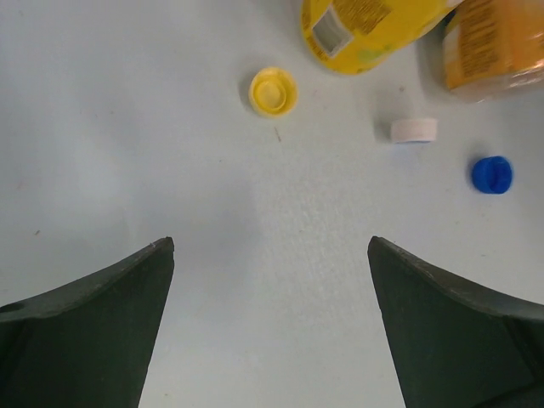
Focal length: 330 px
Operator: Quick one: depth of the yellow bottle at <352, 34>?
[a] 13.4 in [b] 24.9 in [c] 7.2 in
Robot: [c]
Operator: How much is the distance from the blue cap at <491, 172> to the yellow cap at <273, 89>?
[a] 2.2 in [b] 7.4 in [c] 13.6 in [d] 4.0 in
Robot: [b]
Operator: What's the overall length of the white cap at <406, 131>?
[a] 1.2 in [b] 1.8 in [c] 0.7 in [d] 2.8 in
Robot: [a]
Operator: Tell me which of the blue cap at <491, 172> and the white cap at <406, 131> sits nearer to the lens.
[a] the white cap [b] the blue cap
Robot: [a]
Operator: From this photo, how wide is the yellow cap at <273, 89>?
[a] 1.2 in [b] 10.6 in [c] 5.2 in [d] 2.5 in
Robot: [a]
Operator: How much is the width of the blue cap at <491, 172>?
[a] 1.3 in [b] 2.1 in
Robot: [a]
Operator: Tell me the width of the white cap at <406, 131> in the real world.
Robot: 0.6 in
